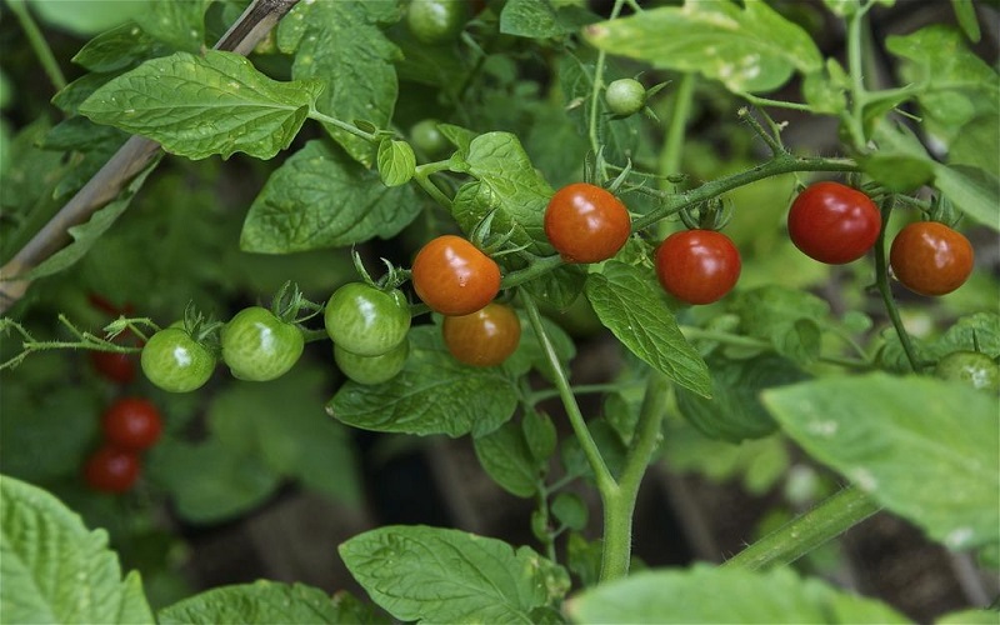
Give me a length estimate for the green leaf located at (205, 105). Reply in plain English.
2.6 inches, roughly.
Which is the closer of the two, the green tomato stem located at (568, 398) or the tomato cluster located at (123, 444)? Reply in plain English.
The green tomato stem is nearer the lens.
how far the green unripe tomato located at (366, 319) from the cherry tomato located at (834, 223)
Reply in plain English.
My estimate is 5.5 inches.
1.6 inches: is the green unripe tomato located at (366, 319) wider than that? Reply YES or NO.
NO
Along its longest axis, how long is the tomato cluster located at (123, 444)? Reply in plain English.
Looks like 2.0 inches.
How wide is the green leaf located at (205, 105) where the fingers would close on it? Reply in plain English.
The green leaf located at (205, 105): about 1.2 inches.
How wide does the hairy stem located at (808, 530) measure? Reply in plain English.
Close to 0.4 inches.
will need to grip the cherry tomato located at (834, 223), how wide is it
Reply in plain English.
My estimate is 1.1 inches.
